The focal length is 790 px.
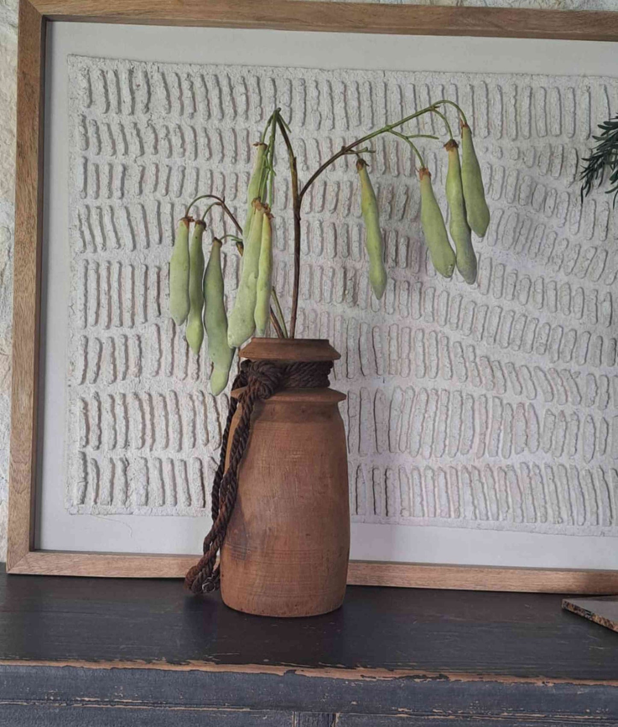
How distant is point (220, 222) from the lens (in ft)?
2.65

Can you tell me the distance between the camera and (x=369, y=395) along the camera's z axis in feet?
2.66

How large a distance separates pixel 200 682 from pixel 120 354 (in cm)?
37

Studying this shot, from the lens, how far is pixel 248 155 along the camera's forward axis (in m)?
0.81

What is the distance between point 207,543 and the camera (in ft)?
2.25

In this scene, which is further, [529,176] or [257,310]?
[529,176]

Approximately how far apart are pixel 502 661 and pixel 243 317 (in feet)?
1.09

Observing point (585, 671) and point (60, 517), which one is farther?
point (60, 517)

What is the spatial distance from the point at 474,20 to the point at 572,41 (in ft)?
0.35

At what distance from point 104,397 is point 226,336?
0.59 ft

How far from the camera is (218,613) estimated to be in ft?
2.24

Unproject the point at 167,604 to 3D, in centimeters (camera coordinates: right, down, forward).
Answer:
(-13, 22, 71)

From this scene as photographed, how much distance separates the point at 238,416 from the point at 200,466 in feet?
0.40

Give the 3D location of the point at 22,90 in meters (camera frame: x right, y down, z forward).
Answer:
(-0.29, -0.28, 0.80)

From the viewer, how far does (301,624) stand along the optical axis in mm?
655

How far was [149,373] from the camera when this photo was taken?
814 mm

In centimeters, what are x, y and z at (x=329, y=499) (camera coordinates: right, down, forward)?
(2, 12, 67)

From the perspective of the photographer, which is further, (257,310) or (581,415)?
(581,415)

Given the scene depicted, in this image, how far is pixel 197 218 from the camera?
811 mm

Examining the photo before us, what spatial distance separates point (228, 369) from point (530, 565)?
37 centimetres

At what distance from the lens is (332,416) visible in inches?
27.4
